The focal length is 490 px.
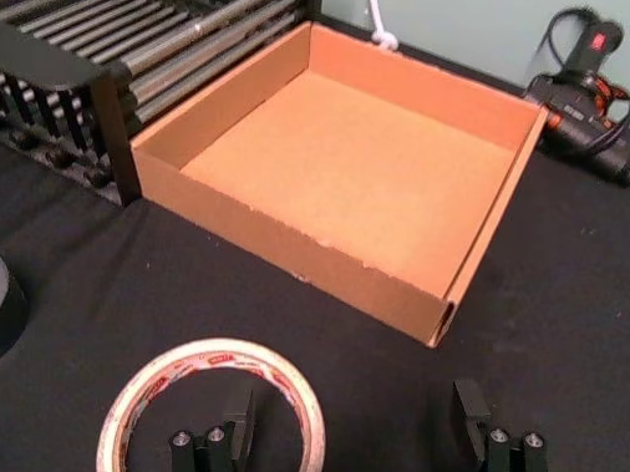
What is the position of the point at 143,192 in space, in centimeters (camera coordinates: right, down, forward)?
(-10.4, -2.6, 30.4)

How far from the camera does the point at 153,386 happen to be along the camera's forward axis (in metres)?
0.223

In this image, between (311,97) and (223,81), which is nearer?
(223,81)

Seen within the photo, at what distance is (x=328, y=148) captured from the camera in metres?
0.352

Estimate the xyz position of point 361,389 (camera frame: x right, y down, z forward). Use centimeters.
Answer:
(2.2, 7.3, 23.1)

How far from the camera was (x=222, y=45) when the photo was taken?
1.061 feet

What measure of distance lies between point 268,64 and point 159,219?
14.8 centimetres

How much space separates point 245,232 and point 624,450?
0.215 m

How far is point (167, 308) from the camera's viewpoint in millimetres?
255

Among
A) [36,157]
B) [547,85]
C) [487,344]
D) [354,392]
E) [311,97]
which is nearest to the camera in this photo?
[354,392]

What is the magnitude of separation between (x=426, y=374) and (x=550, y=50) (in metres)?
0.315

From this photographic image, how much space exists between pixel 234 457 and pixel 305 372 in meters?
0.087

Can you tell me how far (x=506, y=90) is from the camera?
0.431 m

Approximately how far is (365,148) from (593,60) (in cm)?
18.5

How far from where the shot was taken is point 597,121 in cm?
34.4

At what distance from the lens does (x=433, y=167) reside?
347 millimetres

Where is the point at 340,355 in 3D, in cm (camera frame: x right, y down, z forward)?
(1.3, 6.0, 24.2)

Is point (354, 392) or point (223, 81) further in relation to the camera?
point (223, 81)

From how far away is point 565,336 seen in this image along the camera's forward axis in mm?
258

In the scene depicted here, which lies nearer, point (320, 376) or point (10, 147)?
point (320, 376)

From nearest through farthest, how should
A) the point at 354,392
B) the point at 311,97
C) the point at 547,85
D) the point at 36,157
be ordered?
the point at 354,392, the point at 36,157, the point at 547,85, the point at 311,97

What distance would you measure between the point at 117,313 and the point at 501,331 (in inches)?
7.88

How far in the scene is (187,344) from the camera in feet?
0.794
